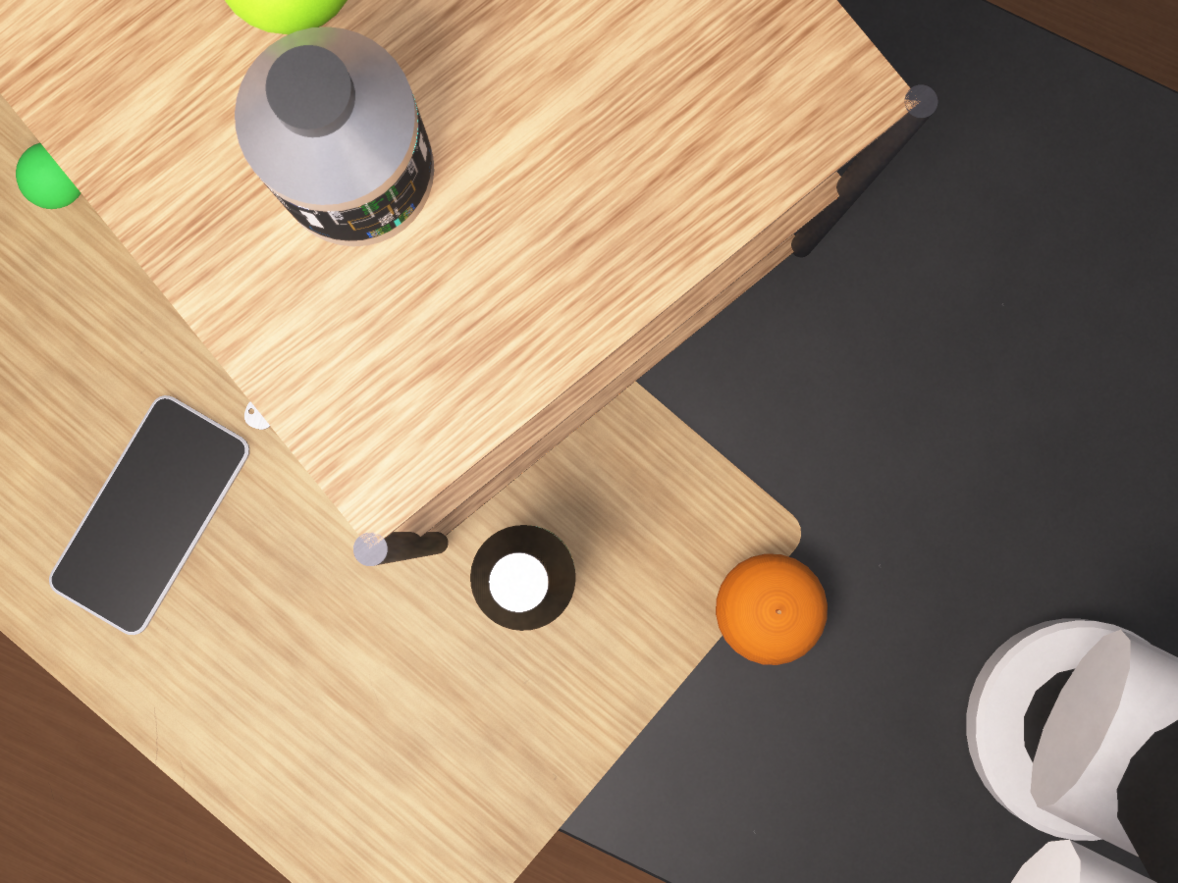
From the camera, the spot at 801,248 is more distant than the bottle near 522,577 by 21 cm.
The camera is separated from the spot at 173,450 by 113 cm.
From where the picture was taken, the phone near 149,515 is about 113 cm away.
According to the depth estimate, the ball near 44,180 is 110 cm from the camera.
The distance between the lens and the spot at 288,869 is 113 cm.
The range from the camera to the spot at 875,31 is 116 cm.
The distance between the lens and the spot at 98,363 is 114 cm.
